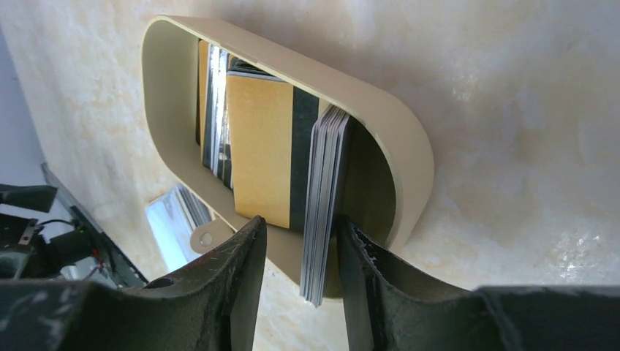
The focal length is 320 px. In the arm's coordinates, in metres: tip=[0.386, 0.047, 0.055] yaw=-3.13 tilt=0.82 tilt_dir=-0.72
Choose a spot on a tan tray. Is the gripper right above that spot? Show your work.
Tan tray: at (386, 117)
Spot straight below the gripper: (349, 193)
Offset right in the image ≈ 0.033 m
Offset up in the image ≈ 0.051 m
Image right, in the arm's axes = (cos(yaw), sin(yaw)) = (cos(-3.13), sin(-3.13)) = (-1.000, -0.012)
Image up, in the arm's axes = (-sin(yaw), cos(yaw)) = (0.012, -1.000)
Move = offset right · image right + offset up · image up = 0.033 · (-1.000, -0.012) + 0.051 · (0.012, -1.000) = (-0.032, -0.051) m
Goal = tip + move = (0.386, 0.047) + (-0.032, -0.051) = (0.354, -0.004) m
Length of the move = √((-0.032)² + (-0.051)²) = 0.060 m
Lined up (within 0.02 m)? 0.060 ≥ 0.02, so no
